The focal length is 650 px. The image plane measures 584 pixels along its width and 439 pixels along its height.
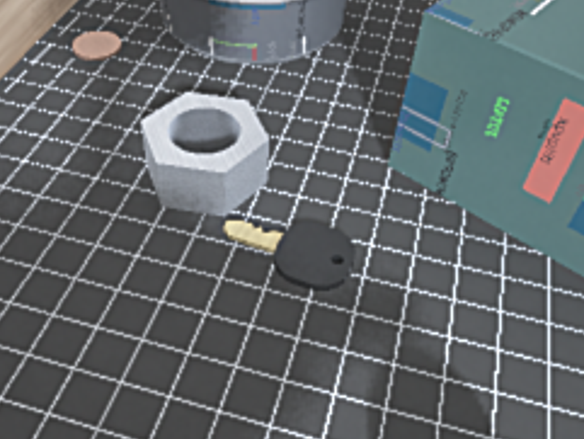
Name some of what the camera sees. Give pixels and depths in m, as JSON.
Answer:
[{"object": "nut", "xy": [204, 134], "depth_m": 0.235}, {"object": "key", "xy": [301, 253], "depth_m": 0.207}, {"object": "coin", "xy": [95, 44], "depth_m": 0.281}]

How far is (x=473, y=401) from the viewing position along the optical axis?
7.04 inches

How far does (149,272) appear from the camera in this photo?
0.201 metres

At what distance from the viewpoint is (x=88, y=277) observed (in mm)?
198

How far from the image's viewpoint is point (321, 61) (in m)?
0.287

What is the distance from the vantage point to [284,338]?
188 mm

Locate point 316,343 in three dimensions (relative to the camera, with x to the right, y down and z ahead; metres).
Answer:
(0.007, 0.036, 0.188)

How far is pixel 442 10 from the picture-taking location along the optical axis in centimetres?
19.6

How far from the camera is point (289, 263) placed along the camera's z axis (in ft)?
0.668

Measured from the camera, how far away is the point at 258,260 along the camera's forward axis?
0.207m
